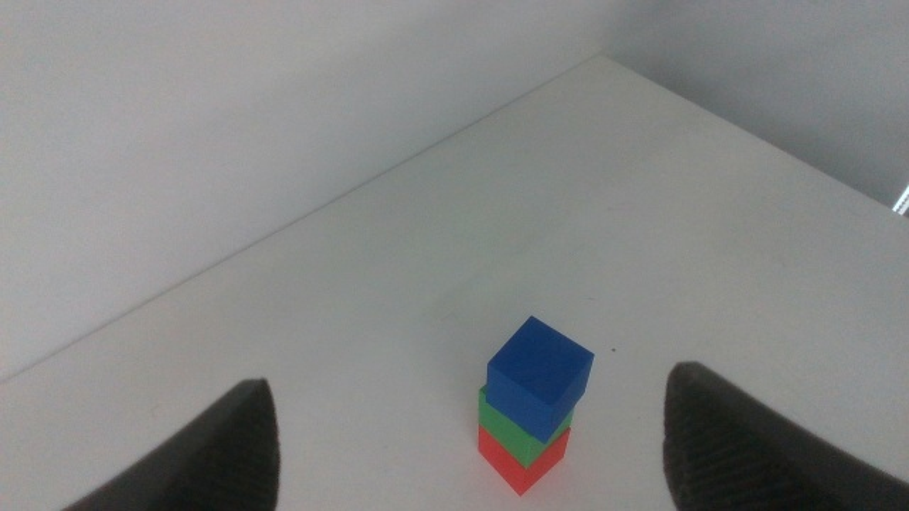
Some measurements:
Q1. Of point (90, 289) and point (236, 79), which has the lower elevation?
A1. Point (90, 289) is lower.

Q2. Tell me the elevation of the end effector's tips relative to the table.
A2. The drop is 15.5 inches.

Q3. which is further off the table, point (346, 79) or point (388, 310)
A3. It's point (346, 79).

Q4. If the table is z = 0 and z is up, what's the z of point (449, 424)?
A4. It's 0.0 inches up.

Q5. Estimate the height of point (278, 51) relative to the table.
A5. Its height is 8.5 inches.

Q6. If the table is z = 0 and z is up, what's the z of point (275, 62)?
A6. It's 8.2 inches up.

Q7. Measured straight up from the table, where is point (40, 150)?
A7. Its height is 8.3 inches.

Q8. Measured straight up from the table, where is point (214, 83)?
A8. It's 8.2 inches up.

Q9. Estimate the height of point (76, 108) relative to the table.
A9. Its height is 9.1 inches.

